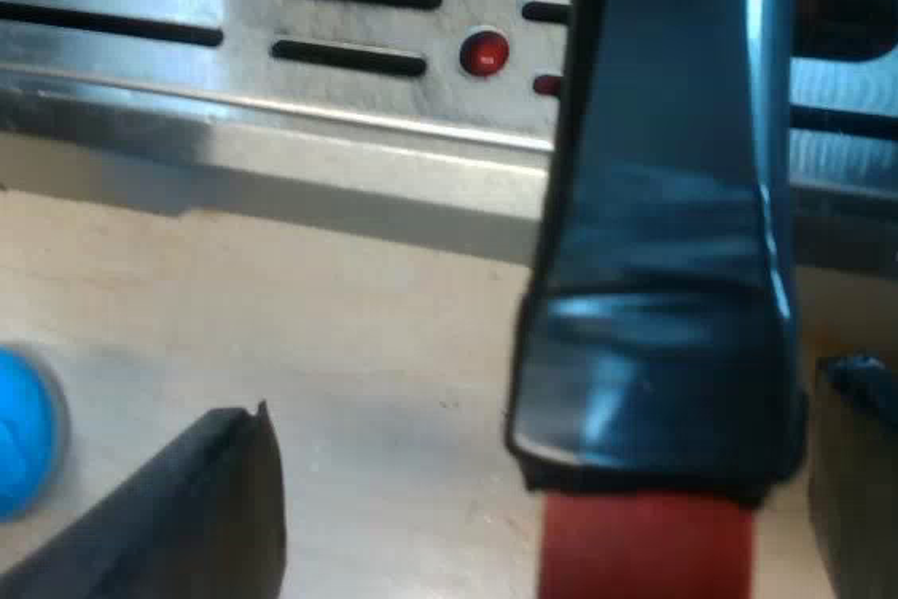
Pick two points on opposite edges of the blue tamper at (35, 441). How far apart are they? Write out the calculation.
Real size ~ 3.9 cm
Endpoints: (35, 360), (35, 504)
Apparent size = 504 - 360 = 144 px
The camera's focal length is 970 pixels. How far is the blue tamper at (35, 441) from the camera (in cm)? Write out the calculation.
Depth = focal length * real size / apparent size = 970 * 3.9 / 144 = 26.3 cm
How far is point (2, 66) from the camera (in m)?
0.231
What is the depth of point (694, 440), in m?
0.084
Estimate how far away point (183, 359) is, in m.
0.268
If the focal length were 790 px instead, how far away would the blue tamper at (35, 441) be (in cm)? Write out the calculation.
Depth = focal length * real size / apparent size = 790 * 3.9 / 144 = 21.4 cm
